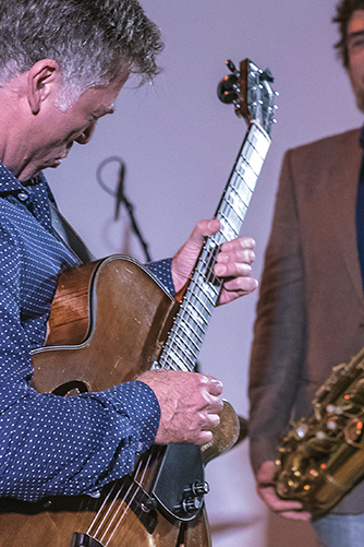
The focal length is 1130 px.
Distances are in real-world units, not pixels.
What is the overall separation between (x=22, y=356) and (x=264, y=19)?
11.3 ft

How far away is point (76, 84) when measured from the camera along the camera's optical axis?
5.88 ft

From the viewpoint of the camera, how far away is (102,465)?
163cm

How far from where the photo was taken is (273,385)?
3.26 meters

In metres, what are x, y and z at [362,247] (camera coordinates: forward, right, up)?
(3.27, 0.52, 0.08)

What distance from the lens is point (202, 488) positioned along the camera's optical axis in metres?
1.92

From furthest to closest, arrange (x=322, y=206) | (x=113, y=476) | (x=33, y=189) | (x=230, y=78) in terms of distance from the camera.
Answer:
(x=322, y=206), (x=230, y=78), (x=33, y=189), (x=113, y=476)

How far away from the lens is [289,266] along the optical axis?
10.9 ft

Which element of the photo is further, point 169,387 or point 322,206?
point 322,206

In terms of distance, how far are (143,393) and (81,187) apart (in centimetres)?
339

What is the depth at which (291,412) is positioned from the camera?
3.30m

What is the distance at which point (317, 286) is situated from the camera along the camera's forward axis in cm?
327

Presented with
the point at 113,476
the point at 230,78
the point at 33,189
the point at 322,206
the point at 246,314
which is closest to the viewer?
the point at 113,476

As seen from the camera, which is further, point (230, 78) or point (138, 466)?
point (230, 78)

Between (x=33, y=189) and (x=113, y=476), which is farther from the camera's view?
(x=33, y=189)

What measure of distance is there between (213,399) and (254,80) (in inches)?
36.7

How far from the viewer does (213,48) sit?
4.83 m

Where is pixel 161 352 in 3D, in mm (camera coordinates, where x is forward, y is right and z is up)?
(1969, -35, -135)

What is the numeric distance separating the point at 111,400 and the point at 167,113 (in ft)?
11.0

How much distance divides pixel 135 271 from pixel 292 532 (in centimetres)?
287

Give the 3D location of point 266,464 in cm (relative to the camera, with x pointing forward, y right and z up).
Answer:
(320, 24, -53)

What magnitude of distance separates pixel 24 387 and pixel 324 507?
1703 millimetres

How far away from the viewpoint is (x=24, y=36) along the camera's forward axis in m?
1.74
